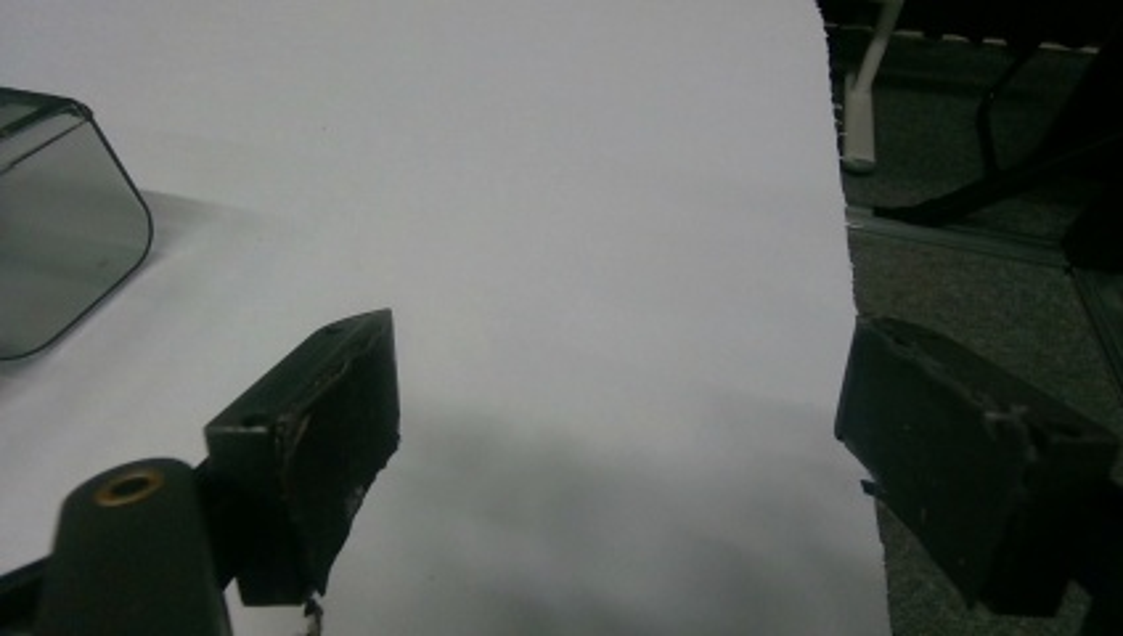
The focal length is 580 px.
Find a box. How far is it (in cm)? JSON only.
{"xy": [62, 239], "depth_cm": 15.5}
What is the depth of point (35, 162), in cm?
14.5
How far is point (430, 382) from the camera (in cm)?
15.2
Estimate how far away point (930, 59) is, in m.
1.727
